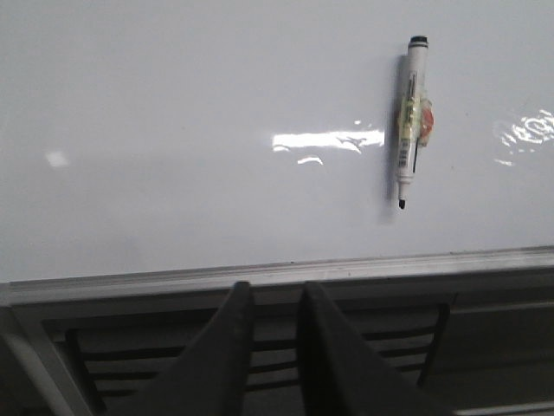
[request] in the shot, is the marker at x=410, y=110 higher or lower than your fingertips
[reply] higher
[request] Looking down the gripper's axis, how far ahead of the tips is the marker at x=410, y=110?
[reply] 23.2 centimetres
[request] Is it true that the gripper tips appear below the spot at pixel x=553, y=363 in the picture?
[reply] no
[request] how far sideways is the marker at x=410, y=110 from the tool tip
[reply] right by 10.6 centimetres
